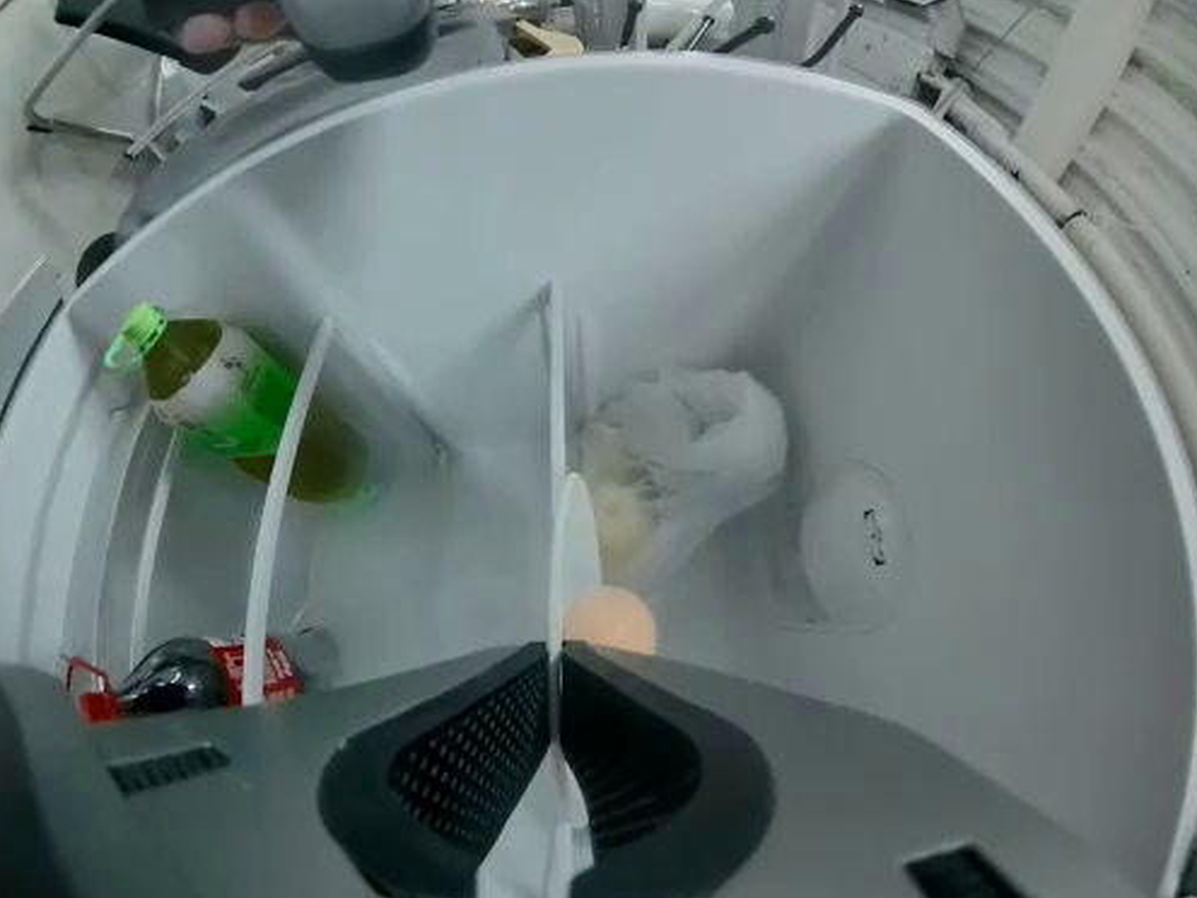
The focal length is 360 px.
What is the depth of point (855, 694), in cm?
19.9
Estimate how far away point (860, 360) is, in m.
0.203
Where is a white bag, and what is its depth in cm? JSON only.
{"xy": [686, 450], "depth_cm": 31.0}
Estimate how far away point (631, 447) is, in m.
0.375
